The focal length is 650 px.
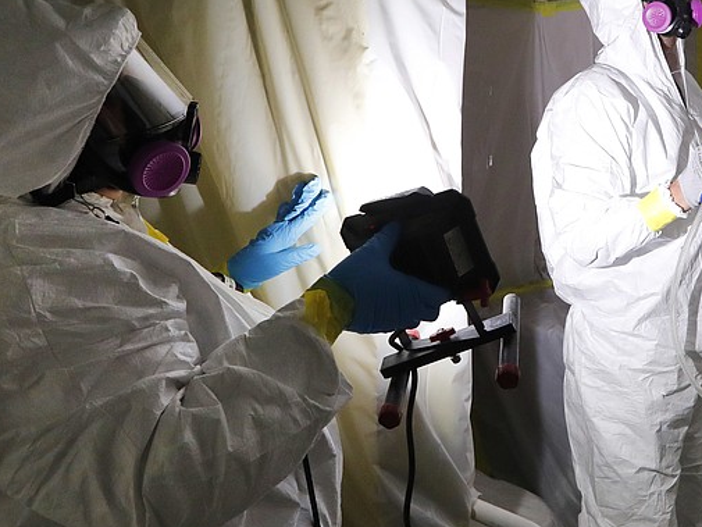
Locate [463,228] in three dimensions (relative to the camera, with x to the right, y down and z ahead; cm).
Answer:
(17, -5, 94)

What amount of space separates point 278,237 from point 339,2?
16.2 inches

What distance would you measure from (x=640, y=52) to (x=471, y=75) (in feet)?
2.86

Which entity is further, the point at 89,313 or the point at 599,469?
the point at 599,469

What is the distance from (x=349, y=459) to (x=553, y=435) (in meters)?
0.91

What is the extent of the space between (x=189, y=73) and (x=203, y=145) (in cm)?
14

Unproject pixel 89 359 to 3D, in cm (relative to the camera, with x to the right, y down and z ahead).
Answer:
(-25, 9, 79)

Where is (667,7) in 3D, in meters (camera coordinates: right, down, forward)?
(0.69, -0.56, 1.27)

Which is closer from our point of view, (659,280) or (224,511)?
(224,511)

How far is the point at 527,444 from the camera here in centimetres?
208

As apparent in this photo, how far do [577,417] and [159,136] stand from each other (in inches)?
42.7

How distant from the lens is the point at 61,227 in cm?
85

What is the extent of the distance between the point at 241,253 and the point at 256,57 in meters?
0.35

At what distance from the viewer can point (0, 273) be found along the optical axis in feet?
2.63

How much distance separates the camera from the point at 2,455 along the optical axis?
30.9 inches

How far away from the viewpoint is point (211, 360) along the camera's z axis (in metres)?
0.83

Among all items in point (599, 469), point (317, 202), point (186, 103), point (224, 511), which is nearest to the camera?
point (224, 511)

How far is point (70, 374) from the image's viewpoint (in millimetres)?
779

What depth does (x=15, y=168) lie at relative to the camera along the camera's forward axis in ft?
2.74

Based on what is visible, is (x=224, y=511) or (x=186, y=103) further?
(x=186, y=103)

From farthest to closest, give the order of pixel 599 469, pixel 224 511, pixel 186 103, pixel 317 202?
pixel 599 469
pixel 317 202
pixel 186 103
pixel 224 511

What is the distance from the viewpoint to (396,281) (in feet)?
2.95

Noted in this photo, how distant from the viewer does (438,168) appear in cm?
112
